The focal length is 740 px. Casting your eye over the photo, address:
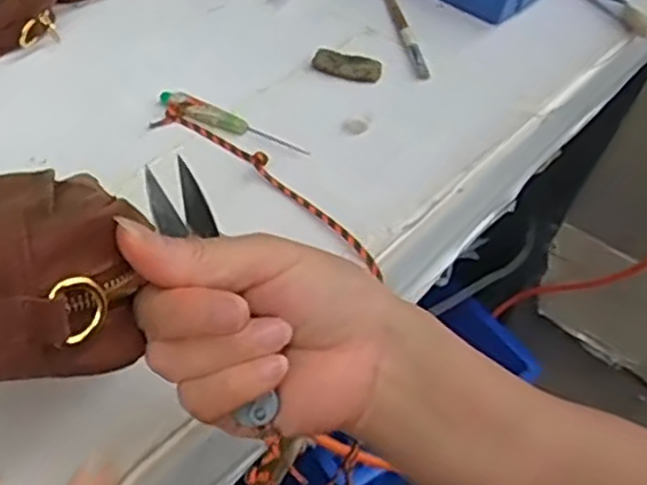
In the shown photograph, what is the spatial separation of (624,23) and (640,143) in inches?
10.90

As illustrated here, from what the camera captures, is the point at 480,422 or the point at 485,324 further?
the point at 485,324

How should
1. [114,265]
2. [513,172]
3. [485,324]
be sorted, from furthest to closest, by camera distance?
[485,324]
[513,172]
[114,265]

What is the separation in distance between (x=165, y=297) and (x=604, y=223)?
2.968ft

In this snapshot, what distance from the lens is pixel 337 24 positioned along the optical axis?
63.6 cm

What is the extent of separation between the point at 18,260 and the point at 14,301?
0.042ft

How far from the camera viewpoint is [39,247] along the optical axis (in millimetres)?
226

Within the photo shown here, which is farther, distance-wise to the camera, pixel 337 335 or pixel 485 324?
pixel 485 324

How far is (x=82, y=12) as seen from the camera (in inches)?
23.45

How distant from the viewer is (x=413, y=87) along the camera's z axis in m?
0.59

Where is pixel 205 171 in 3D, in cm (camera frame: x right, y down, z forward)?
(-8.0, -4.8, 49.0)

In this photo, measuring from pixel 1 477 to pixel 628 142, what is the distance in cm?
82.3

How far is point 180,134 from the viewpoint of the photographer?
1.665 ft

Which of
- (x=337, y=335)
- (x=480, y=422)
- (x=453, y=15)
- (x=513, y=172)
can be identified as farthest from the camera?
(x=453, y=15)

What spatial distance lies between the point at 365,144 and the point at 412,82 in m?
0.08

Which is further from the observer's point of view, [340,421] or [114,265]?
[340,421]

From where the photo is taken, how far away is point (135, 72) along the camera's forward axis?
1.828ft

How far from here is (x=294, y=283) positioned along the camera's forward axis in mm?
272

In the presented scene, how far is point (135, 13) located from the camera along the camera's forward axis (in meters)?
0.60

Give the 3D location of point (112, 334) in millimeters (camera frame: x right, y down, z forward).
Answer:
(-73, 32, 252)

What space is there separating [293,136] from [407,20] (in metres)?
0.21

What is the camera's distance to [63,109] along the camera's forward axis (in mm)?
509

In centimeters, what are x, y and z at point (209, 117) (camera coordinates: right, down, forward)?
(-8.1, -8.9, 51.7)
